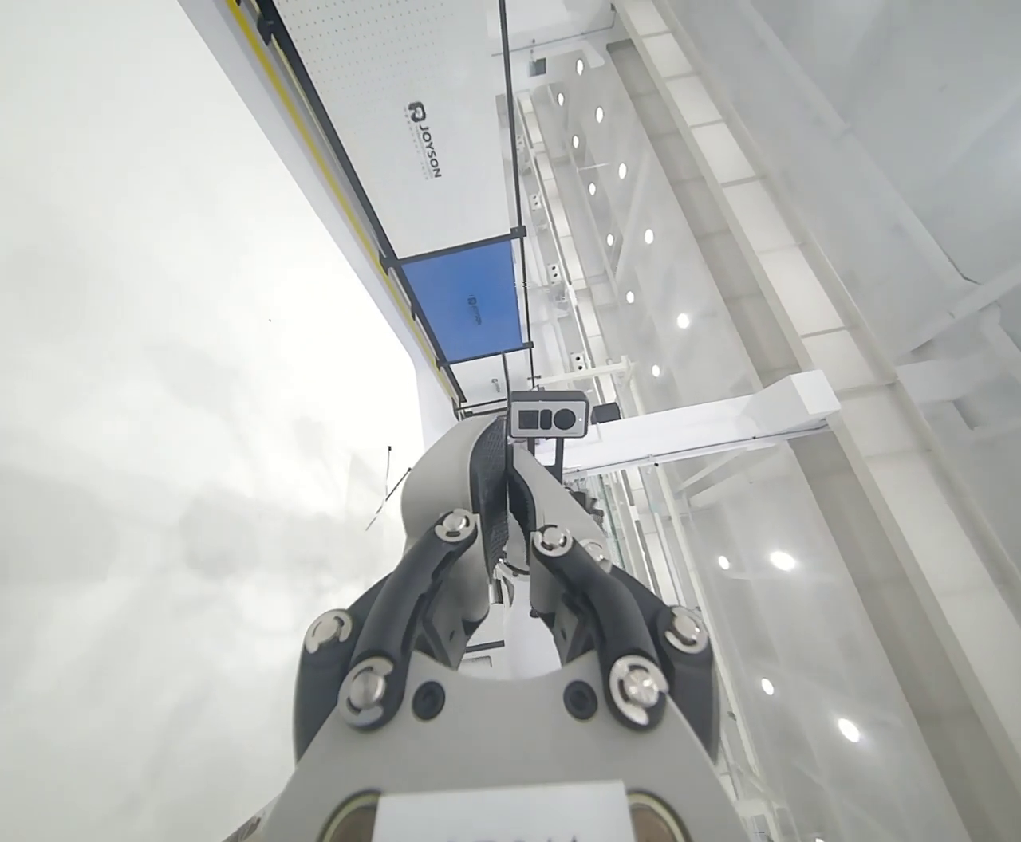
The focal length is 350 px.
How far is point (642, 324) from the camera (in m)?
5.115
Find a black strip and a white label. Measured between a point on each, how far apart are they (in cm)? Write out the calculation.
Black strip: at (277, 33), depth: about 151.6 cm
White label: at (558, 811), depth: about 4.5 cm
Difference in the image plane: about 210.1 cm
Depth difference = 151.6 - 4.5 = 147.1 cm
Straight-line distance = sqrt(difference in the image plane^2 + depth difference^2) = sqrt(210.1^2 + 147.1^2) = 256.5 cm
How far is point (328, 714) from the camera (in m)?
0.061
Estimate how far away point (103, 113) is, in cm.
19.9
